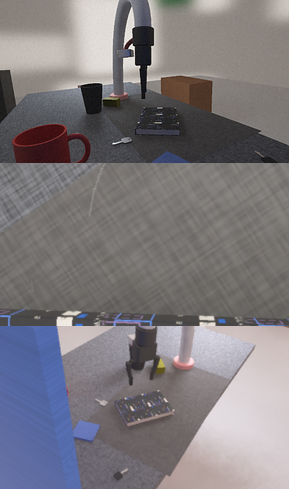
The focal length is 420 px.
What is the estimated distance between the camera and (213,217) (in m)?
0.20

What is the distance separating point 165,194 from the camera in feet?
0.68

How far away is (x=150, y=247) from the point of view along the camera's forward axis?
20.8cm

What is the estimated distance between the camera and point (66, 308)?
21.3 cm
